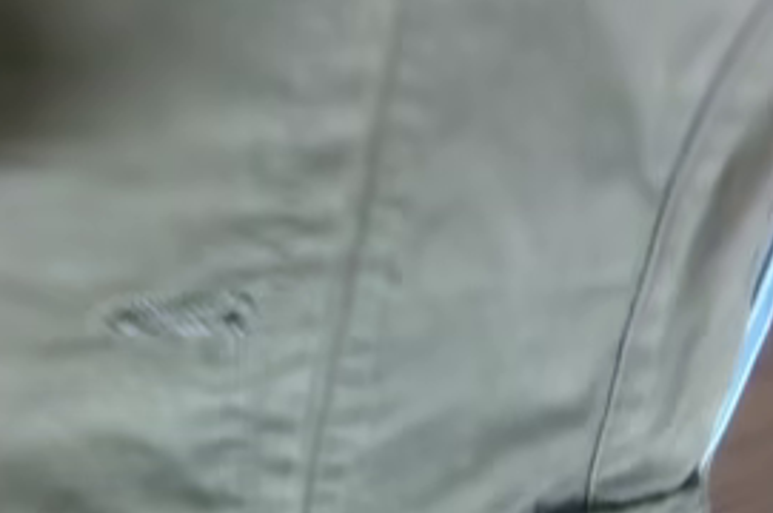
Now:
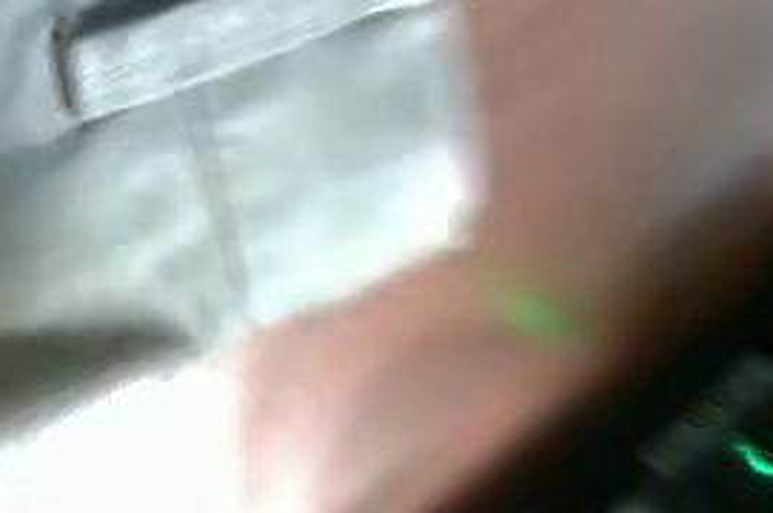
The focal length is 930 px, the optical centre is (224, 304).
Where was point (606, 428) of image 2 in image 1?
out of view
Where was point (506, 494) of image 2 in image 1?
out of view
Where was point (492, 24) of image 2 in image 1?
[717, 488]
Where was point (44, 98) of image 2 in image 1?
out of view
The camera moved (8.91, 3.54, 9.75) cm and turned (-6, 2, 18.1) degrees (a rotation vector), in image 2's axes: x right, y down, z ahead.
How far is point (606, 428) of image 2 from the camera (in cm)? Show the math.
Same point in image 1: out of view, so can't triangulate
Depth ≈ 27.0 cm
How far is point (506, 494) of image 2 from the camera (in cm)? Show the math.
Same point in image 1: out of view, so can't triangulate
Depth ≈ 26.2 cm
